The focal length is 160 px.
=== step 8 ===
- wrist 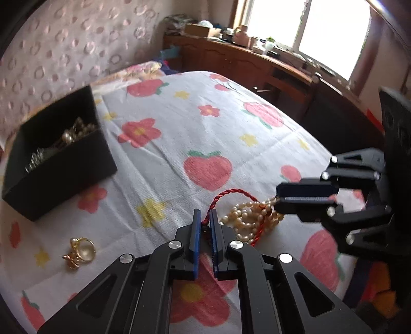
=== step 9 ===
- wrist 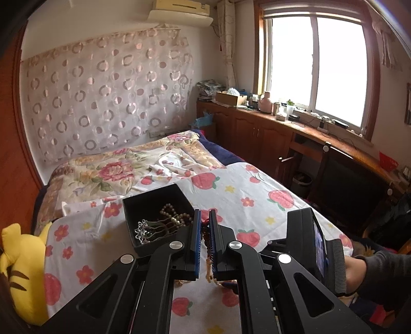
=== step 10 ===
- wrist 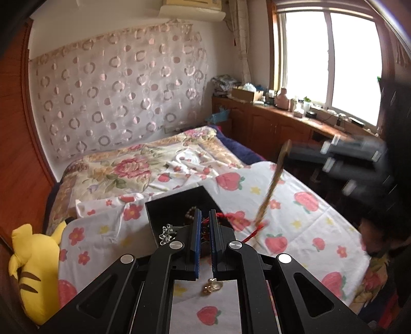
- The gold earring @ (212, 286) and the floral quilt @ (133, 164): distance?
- Straight line: 39.6 in.
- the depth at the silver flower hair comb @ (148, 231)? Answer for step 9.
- Looks like 11.2 in.
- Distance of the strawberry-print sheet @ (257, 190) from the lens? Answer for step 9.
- Depth: 16.7 in.
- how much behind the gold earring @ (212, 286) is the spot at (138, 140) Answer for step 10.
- 67.8 in farther.
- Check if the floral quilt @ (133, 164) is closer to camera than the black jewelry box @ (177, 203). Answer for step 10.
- nope
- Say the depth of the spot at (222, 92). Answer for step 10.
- I'd estimate 76.8 in.
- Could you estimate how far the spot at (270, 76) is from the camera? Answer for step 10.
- Somewhere near 62.5 in.
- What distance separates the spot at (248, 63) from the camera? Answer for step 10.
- The depth is 67.4 in.
